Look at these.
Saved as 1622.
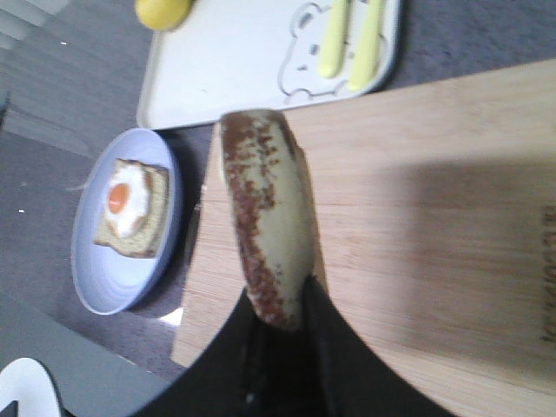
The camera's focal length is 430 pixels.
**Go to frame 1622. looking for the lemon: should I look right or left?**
left

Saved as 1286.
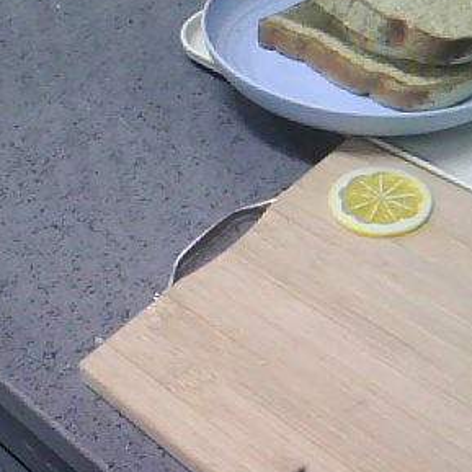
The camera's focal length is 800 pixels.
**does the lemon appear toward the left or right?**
right

